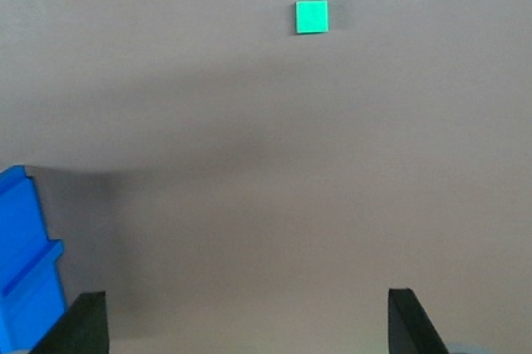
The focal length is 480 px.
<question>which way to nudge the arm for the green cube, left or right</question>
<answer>Right</answer>
